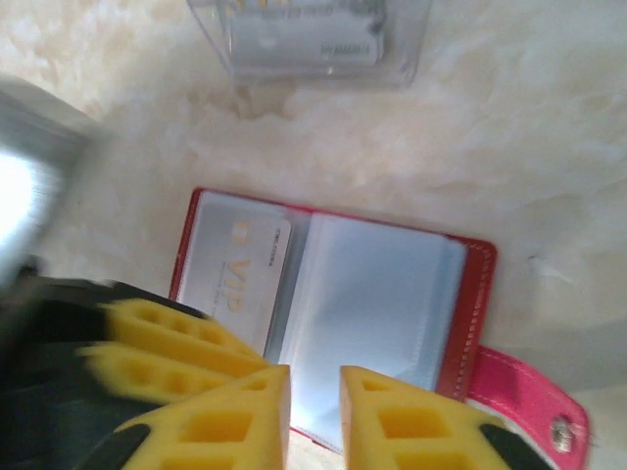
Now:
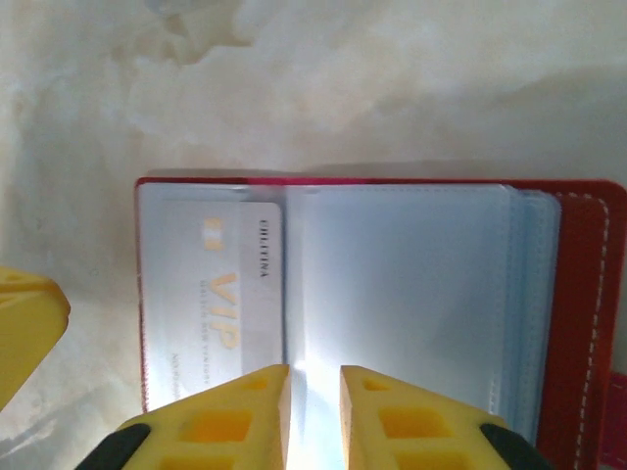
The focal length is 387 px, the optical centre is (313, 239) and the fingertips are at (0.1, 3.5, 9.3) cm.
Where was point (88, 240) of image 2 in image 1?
[128, 221]
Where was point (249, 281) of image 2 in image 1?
[258, 267]
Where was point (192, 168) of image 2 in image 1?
[233, 186]
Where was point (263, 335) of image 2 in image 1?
[260, 305]
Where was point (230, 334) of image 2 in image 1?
[236, 301]
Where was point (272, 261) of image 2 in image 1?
[278, 257]
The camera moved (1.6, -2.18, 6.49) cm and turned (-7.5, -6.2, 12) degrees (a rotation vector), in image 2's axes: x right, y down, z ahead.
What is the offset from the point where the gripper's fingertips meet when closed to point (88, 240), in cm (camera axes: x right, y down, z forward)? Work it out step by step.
Same point in image 1: (128, 221)
Lens distortion: small
Without the rotation = (128, 221) rotated by (7.5, 6.2, -12) degrees = (171, 205)
Disparity in x = 171 - 88 = 83 px
Pixels from centre = 171 - 313 = -142 px
Depth = (focal length * move right - pixels from centre * move ahead) / disparity = (387 * 1.6 - (-142) * 6.49) / 83 = (619.2 - (-921.58)) / 83 = 1540.78 / 83 = 18.6 cm
Right of the camera = (x - centre x) * depth / focal length = (88 - 313) * 18.6 / 387 = -10.8 cm
Down from the camera = (y - centre y) * depth / focal length = (240 - 239) * 18.6 / 387 = 0.0 cm
Offset = (right, down, depth) - fingertips = (-10.8, 0.0, 18.6) - (0.1, 3.5, 9.3) = (-10.9, -3.5, 9.3) cm
If I closed now, would that point be between the fingertips? no
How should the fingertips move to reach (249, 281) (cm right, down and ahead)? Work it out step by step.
Same point in image 1: (258, 267)
Lens distortion: small
Without the rotation = (258, 267) rotated by (7.5, 6.2, -12) degrees = (302, 223)
Disparity in y = 223 - 281 = -58 px
Pixels from centre = 223 - 239 = -16 px
Depth = (focal length * move down - pixels from centre * move ahead) / disparity = (387 * (-2.18) - (-16) * 6.49) / (-58) = (-843.66 - (-103.84)) / (-58) = -739.82 / (-58) = 12.8 cm
Right of the camera = (x - centre x) * depth / focal length = (249 - 313) * 12.8 / 387 = -2.1 cm
Down from the camera = (y - centre y) * depth / focal length = (281 - 239) * 12.8 / 387 = 1.4 cm
Offset = (right, down, depth) - fingertips = (-2.1, 1.4, 12.8) - (0.1, 3.5, 9.3) = (-2.2, -2.1, 3.5) cm
If I closed now, would that point be between the fingertips? no
